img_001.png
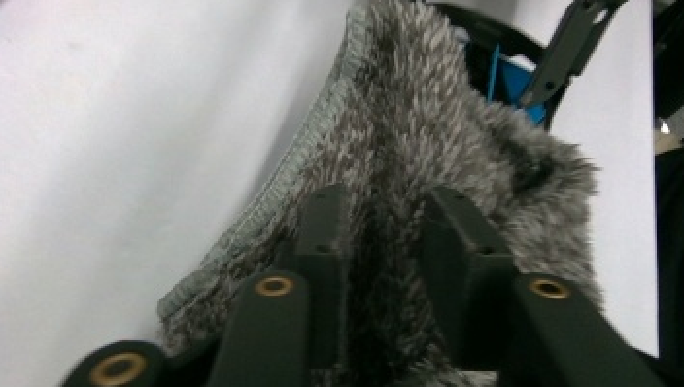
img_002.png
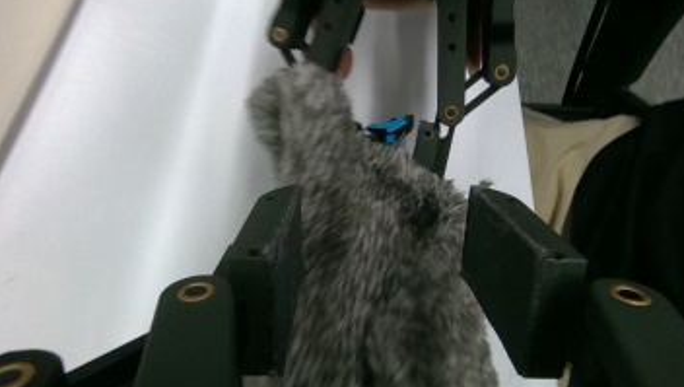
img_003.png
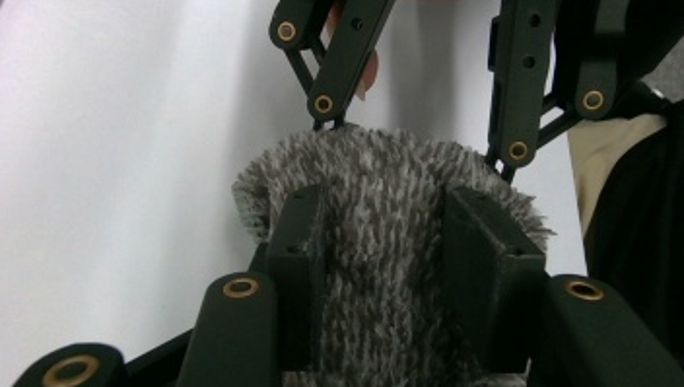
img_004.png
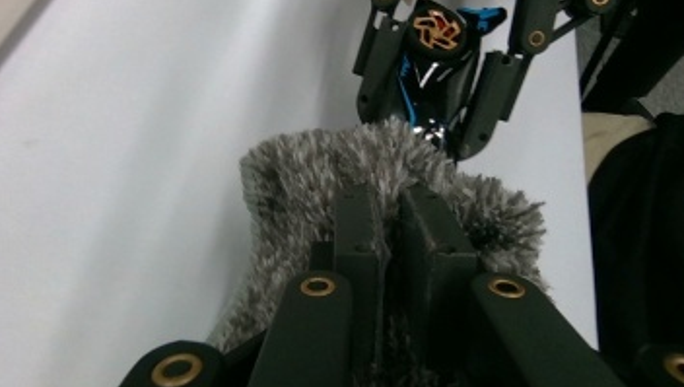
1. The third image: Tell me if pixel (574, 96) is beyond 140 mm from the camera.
no
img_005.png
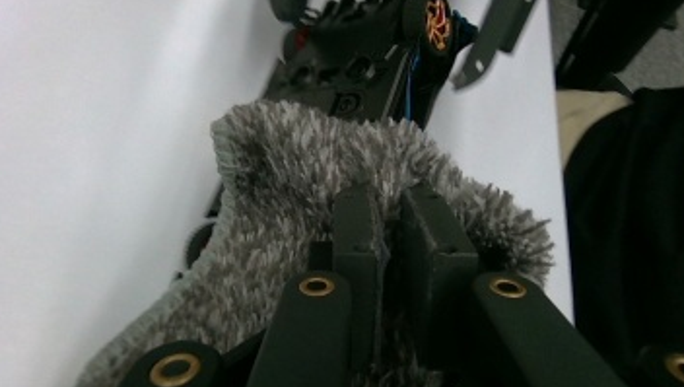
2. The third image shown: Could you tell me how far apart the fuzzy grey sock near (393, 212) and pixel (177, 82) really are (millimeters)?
143 mm
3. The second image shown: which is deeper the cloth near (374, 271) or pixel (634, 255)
pixel (634, 255)
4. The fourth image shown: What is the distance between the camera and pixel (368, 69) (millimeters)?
155 mm
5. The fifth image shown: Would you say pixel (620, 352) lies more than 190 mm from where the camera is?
yes
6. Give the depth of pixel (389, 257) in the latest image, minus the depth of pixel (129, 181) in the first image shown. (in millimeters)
-52 mm
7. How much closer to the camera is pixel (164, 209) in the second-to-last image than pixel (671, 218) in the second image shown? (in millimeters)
85 mm
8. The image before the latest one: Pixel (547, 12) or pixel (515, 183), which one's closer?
pixel (547, 12)
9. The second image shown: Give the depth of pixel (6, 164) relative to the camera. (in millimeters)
230 mm
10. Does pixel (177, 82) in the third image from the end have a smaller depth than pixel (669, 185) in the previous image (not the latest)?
yes
